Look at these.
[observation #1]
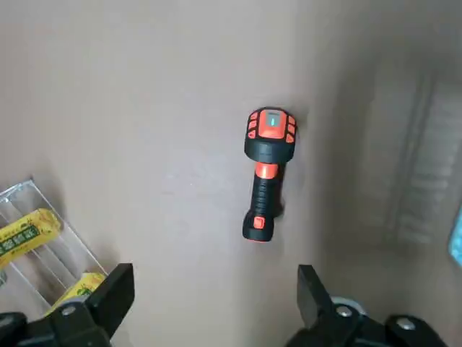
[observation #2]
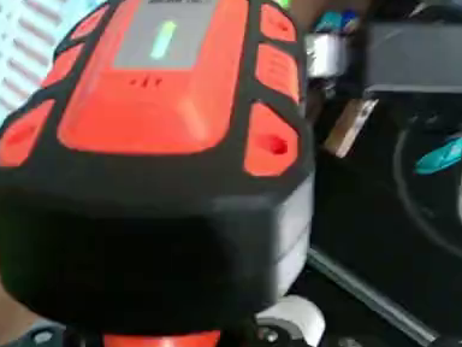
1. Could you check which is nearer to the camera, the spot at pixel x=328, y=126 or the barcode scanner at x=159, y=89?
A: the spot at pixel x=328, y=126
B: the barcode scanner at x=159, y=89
B
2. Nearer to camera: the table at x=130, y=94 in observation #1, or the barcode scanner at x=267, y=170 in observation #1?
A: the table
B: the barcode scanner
B
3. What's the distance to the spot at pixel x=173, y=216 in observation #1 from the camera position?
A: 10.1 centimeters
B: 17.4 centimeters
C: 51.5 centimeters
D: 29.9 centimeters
C
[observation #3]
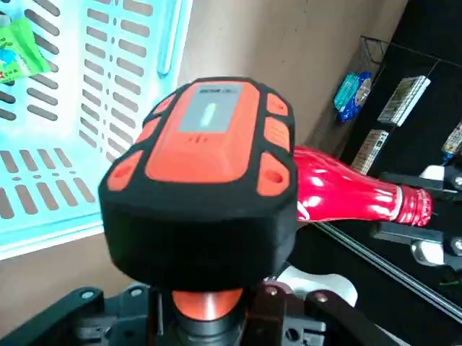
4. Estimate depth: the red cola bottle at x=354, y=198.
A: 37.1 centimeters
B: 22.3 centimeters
B
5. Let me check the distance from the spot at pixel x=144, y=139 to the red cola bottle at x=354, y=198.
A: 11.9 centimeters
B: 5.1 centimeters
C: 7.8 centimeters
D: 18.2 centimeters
D
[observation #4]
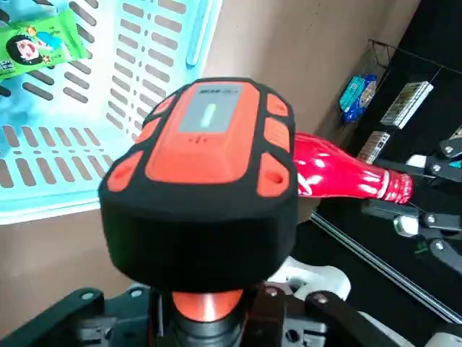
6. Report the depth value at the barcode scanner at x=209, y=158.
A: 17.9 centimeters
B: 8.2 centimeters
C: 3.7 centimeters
B
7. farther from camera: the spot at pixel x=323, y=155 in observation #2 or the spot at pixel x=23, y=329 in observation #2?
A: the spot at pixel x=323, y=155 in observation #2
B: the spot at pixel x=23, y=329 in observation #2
A
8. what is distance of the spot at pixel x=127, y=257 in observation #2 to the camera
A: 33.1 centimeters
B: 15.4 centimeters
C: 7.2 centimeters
C
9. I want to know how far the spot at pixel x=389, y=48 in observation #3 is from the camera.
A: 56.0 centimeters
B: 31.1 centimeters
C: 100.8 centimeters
C
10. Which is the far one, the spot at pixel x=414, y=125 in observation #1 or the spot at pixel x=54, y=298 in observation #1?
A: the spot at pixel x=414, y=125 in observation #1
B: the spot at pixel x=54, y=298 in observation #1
B
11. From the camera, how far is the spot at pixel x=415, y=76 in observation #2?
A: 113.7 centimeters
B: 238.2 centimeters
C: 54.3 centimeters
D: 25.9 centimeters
D
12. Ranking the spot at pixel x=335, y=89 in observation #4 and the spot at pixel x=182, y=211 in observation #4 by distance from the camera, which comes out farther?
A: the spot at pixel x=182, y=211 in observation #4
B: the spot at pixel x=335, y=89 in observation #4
B
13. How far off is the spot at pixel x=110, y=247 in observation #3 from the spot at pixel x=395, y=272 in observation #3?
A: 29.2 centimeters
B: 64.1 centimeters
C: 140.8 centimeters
C
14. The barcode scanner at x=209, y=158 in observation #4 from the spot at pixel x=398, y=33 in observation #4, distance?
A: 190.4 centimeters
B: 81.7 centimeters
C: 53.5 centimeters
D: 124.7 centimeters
D
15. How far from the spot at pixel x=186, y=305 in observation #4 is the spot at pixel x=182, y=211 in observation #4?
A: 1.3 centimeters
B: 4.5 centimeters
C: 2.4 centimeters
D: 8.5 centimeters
B
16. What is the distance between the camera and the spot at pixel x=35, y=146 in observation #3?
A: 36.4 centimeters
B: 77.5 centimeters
A
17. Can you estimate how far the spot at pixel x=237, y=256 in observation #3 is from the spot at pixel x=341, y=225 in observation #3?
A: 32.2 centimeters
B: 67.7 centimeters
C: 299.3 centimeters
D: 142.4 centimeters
D
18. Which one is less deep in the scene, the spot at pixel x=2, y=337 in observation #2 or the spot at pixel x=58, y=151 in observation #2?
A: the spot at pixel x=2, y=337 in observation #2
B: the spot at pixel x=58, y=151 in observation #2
B
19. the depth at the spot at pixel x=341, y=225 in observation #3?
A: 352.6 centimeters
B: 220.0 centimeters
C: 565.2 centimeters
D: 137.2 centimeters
D
